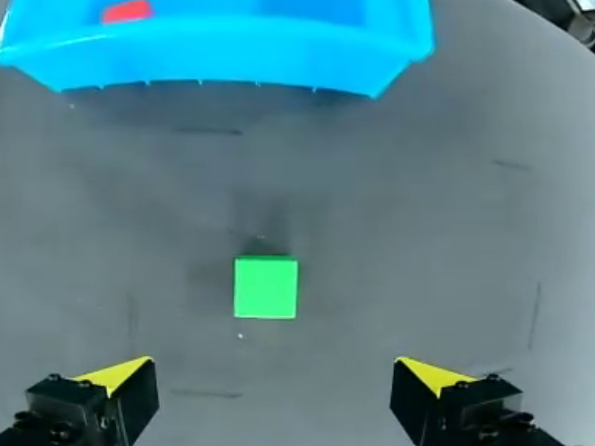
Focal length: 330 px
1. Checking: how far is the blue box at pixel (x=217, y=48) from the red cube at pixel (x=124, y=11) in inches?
Best guess: 3.0 inches.
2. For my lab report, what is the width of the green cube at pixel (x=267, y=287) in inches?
About 1.2 inches across.
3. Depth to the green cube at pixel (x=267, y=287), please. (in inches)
Estimated at 6.1 inches.
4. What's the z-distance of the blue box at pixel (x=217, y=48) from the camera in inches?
Maybe 5.2 inches.
